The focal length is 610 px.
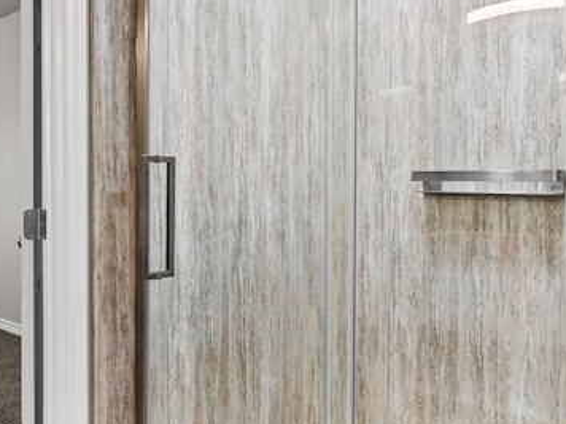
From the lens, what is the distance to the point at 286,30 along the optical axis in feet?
5.53

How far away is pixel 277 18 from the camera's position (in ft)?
5.60

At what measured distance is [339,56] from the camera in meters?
1.59

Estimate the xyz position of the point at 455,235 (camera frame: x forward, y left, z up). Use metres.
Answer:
(1.80, -0.49, -0.07)

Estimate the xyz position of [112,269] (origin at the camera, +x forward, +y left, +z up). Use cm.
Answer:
(187, 52, -17)

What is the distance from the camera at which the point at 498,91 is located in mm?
1690

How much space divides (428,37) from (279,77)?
45cm

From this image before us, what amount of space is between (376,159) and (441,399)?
742 mm

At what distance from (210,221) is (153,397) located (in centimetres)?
59

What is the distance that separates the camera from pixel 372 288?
176 cm

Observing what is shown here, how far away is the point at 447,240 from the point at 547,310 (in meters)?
0.32

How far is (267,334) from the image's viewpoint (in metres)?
1.81

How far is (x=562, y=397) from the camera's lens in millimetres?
1656

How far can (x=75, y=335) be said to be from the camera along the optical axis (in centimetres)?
179

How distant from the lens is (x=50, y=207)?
5.71 feet

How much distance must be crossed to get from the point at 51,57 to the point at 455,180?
1216mm

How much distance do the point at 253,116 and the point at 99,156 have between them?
1.57 ft

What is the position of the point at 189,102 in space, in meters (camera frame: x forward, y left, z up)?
(1.86, 0.29, 0.34)
